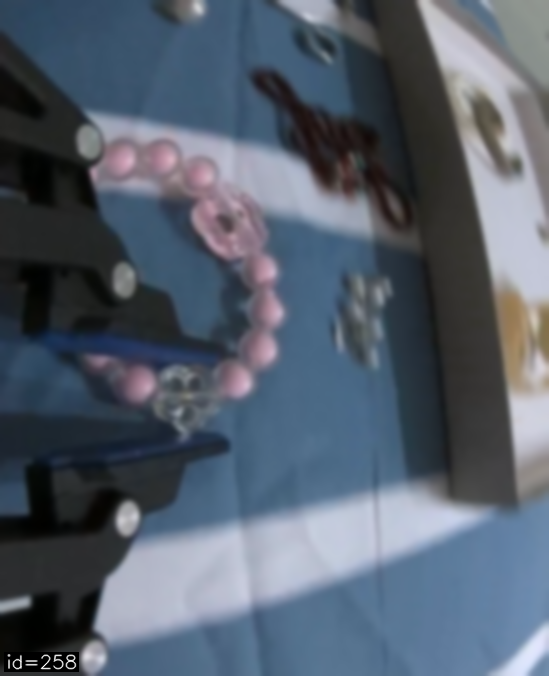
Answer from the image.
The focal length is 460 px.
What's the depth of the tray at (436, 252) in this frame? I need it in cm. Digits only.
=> 19.8
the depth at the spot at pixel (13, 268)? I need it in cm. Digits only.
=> 6.1
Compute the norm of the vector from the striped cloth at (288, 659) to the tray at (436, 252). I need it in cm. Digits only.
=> 18.0
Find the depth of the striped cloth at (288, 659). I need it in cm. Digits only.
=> 12.7
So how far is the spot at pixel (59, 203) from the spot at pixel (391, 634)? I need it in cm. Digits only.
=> 18.6
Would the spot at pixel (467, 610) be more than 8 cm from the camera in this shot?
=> yes
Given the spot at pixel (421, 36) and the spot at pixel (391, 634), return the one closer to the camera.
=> spot at pixel (391, 634)
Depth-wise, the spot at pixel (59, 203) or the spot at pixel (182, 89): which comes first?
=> spot at pixel (59, 203)
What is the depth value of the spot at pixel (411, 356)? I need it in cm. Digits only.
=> 18.9
